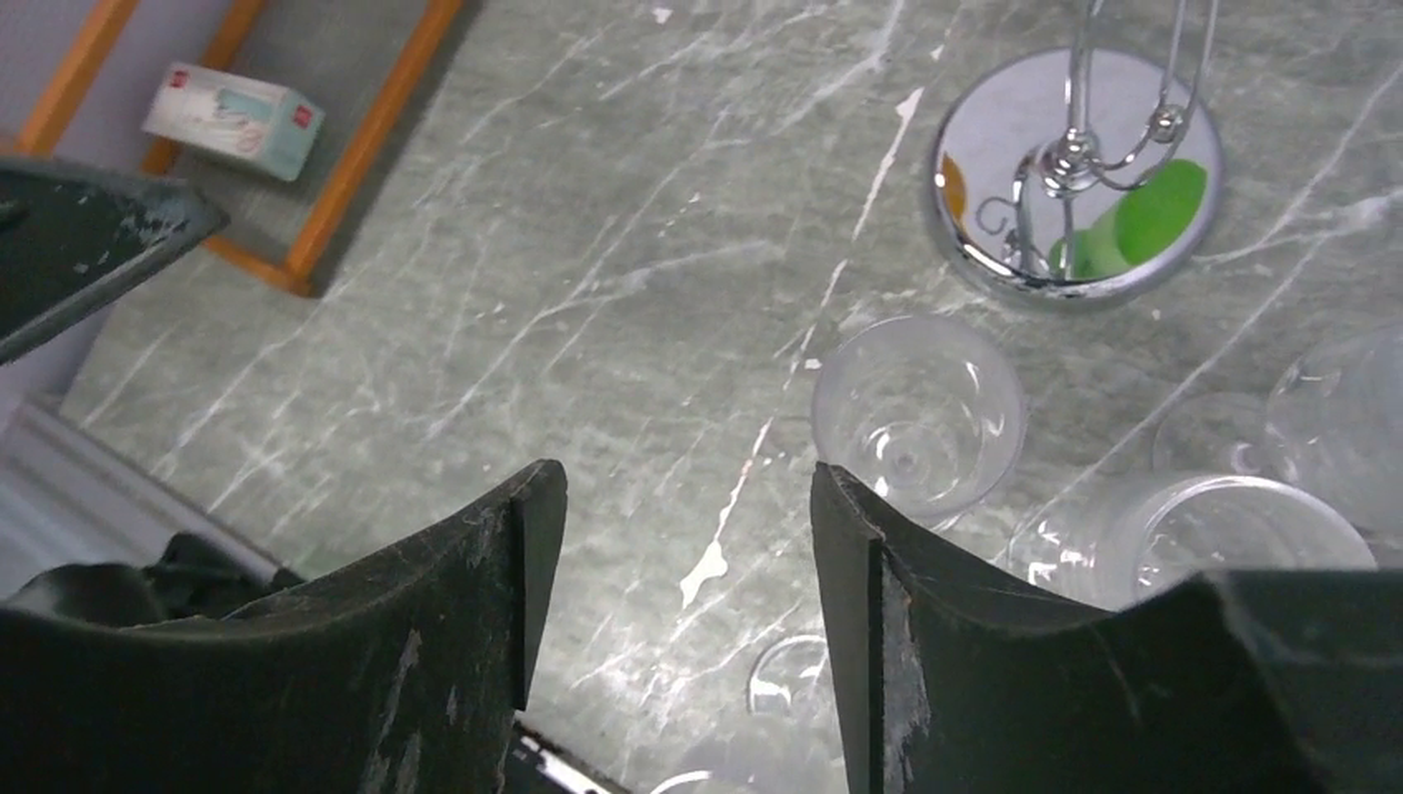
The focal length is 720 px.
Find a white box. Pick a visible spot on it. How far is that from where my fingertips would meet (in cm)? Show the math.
Where the fingertips would meet: at (686, 484), depth ~ 14.9 cm
White box: at (240, 119), depth ~ 47.7 cm
Ahead = object depth - fingertip depth = 47.7 - 14.9 = 32.8 cm
Right of the fingertips ~ -31.2 cm
Down from the fingertips ~ -20.2 cm
Straight-line distance = sqrt(ahead**2 + right**2 + down**2) = sqrt(32.8**2 + (-31.2)**2 + (-20.2)**2) = 49.6 cm
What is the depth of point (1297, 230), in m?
0.357
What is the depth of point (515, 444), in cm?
44.0
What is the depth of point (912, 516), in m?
0.372
